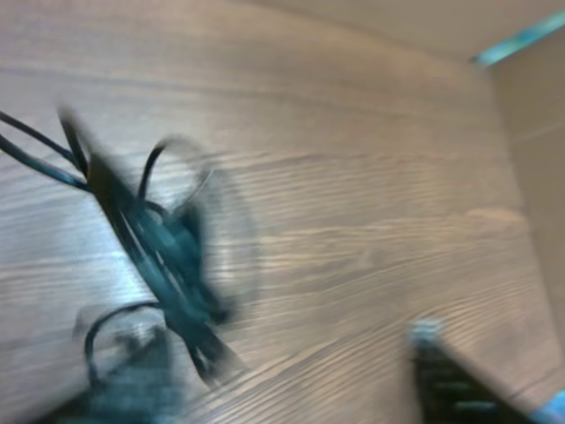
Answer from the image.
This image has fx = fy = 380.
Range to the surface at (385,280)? about 24.6 in
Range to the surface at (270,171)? about 22.0 in
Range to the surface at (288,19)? about 25.4 in
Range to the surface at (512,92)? about 36.3 in
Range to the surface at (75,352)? about 15.5 in
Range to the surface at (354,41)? about 28.3 in
